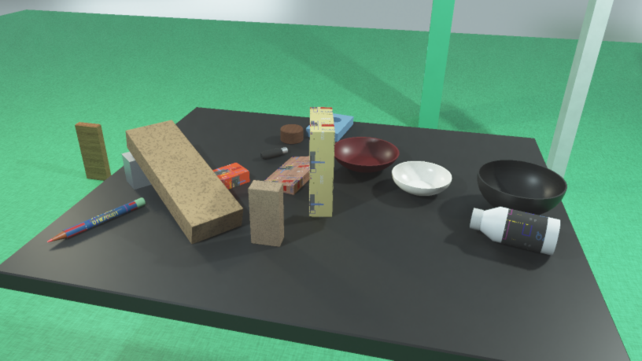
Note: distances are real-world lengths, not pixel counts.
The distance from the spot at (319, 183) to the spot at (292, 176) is 126 millimeters.
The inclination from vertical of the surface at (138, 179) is 0 deg.
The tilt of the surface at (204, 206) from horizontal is 15 deg.
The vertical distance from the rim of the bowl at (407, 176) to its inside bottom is 26 millimeters.
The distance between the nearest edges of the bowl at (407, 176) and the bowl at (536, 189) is 41 millimeters.
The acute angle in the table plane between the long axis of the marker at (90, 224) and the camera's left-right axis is 49 deg.
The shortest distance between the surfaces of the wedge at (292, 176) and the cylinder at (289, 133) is 58 millimeters.
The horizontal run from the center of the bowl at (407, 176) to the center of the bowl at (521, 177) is 151 millimeters.
